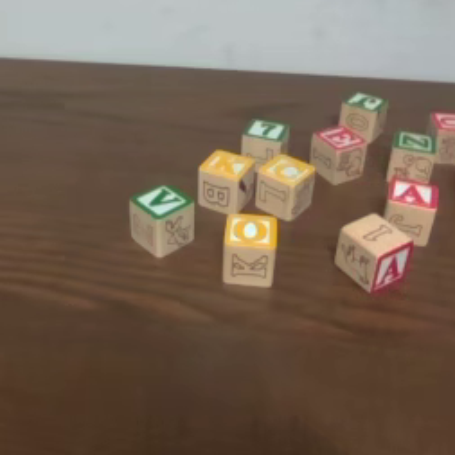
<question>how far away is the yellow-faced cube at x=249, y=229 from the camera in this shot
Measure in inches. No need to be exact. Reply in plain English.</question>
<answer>Seen from the camera, the yellow-faced cube at x=249, y=229 lies at a depth of 13 inches.</answer>
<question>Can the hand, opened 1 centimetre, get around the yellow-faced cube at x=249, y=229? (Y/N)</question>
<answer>N</answer>
